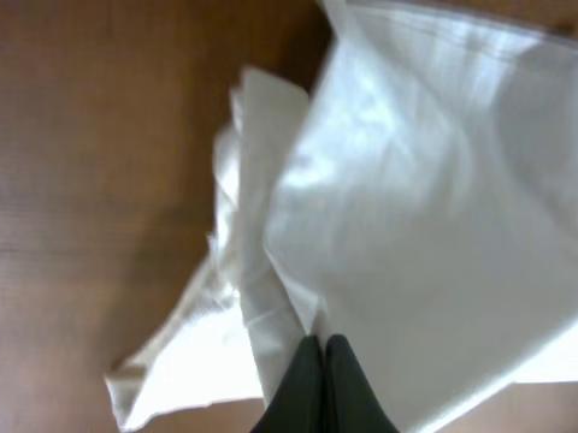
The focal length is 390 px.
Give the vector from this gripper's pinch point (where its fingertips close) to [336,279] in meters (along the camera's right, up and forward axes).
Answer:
(0.014, 0.004, 0.090)

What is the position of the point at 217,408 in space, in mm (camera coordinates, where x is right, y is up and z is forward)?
(-45, -122, 254)

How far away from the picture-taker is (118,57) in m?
0.15

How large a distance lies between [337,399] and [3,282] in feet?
0.61

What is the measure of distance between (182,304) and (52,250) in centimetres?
6.3

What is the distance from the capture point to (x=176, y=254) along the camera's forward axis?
19.5cm

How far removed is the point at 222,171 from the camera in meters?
0.17

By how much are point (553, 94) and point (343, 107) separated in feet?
0.34

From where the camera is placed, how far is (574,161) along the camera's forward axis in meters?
0.19

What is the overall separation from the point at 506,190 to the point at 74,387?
259 millimetres

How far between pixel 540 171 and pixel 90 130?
210 mm

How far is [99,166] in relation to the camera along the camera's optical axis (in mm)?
169

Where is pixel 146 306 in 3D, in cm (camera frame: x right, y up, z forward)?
(-7.2, -4.6, 20.8)

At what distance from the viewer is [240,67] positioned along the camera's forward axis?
15.6cm

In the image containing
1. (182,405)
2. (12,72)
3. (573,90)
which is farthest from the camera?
(182,405)

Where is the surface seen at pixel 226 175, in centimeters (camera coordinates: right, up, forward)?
(-2.6, 1.8, 17.2)

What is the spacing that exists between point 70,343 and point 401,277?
17.4 cm

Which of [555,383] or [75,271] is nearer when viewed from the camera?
[75,271]

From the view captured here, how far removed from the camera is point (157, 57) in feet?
0.49

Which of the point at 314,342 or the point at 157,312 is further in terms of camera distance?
the point at 157,312

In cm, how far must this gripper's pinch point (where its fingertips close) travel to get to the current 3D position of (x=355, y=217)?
9.8

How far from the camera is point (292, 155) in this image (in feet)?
0.56

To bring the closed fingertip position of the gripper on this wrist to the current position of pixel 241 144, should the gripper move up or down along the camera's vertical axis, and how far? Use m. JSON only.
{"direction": "up", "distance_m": 0.064}

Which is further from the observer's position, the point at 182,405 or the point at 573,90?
the point at 182,405

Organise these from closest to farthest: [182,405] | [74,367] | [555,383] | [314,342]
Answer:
[314,342], [74,367], [182,405], [555,383]

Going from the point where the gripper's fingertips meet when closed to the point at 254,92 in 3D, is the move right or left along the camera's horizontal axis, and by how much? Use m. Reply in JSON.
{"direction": "left", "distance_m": 0.022}

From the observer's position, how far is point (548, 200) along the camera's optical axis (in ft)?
0.65
